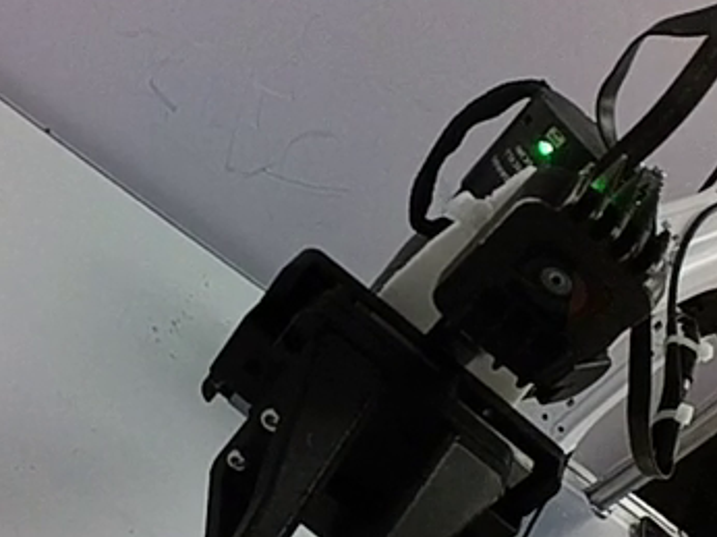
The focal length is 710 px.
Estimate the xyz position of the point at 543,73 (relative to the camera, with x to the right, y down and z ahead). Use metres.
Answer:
(0.183, -0.191, 0.662)

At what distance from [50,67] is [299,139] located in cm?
31.5

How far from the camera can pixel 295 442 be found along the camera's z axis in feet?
0.53

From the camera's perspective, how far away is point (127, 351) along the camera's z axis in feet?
2.03

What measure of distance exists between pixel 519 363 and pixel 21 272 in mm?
562

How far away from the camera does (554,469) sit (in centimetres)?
19.7

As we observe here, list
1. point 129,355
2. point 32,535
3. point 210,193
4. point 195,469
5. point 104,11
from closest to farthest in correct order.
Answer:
point 32,535 → point 195,469 → point 129,355 → point 104,11 → point 210,193

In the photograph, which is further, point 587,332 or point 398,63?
point 398,63

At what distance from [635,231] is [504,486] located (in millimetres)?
82

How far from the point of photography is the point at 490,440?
0.593 feet

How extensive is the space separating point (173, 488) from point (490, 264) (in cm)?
47.2

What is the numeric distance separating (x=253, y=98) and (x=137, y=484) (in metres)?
0.41

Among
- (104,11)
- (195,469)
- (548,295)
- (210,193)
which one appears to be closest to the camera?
(548,295)

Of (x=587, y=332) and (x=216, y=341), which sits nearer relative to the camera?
(x=587, y=332)

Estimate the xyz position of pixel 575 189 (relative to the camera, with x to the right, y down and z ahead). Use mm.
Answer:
(41, -15, 130)

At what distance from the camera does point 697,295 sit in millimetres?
451

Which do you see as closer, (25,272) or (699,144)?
(25,272)

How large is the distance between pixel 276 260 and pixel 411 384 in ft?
2.12

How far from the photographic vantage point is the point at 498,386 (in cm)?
19.8

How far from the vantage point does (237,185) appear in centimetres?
78.5

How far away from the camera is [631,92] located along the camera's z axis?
0.64 meters

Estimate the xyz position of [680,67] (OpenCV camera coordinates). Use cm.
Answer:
(31.4, -19.5, 62.1)

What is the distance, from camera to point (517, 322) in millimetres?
153
